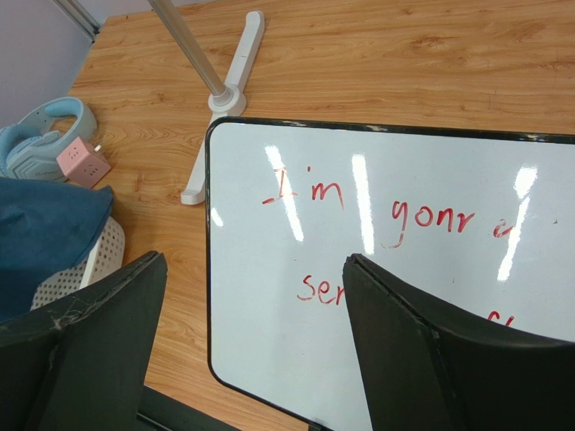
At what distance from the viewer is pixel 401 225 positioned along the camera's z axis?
0.309 meters

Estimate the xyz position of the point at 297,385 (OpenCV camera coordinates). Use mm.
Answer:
(10, 171, 390)

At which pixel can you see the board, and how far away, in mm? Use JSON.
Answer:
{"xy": [414, 233], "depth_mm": 306}

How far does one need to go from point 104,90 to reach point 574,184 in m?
0.816

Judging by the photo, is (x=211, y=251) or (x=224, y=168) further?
(x=211, y=251)

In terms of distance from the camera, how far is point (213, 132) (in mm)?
363

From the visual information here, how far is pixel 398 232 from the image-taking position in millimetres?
311

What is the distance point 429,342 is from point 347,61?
1.913 feet

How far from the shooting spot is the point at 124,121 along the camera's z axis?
721mm

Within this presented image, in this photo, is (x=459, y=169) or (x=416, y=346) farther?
(x=459, y=169)

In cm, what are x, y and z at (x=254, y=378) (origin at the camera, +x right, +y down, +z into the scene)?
(-3.6, 17.5, 41.4)

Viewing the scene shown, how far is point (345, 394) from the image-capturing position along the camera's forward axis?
36.8cm

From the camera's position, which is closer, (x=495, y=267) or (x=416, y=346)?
(x=416, y=346)

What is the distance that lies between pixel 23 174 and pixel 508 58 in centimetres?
77.5

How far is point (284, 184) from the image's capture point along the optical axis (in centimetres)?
34.4

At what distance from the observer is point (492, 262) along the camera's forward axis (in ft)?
0.940

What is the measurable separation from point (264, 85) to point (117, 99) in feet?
1.090

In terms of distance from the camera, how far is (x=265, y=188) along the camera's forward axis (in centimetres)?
35.3
